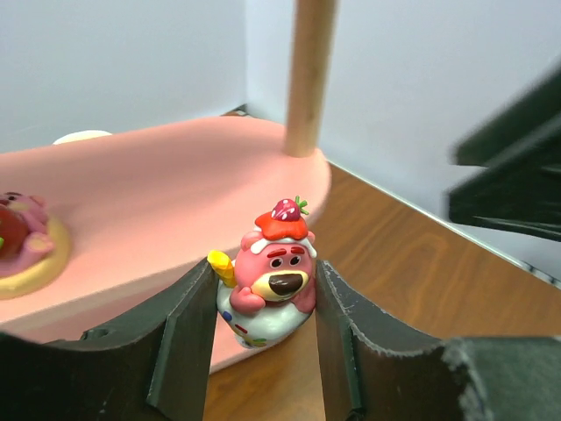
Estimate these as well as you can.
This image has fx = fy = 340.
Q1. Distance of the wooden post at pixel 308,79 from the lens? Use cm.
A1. about 26.3 centimetres

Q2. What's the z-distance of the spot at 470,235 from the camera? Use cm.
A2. about 53.5 centimetres

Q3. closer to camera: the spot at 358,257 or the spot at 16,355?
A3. the spot at 16,355

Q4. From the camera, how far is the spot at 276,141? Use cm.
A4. about 32.9 centimetres

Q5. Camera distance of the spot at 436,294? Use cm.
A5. about 44.7 centimetres

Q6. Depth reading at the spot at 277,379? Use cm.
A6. about 35.6 centimetres

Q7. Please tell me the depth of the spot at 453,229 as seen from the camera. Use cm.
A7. about 54.1 centimetres

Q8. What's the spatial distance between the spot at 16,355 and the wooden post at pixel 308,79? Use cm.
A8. about 25.9 centimetres

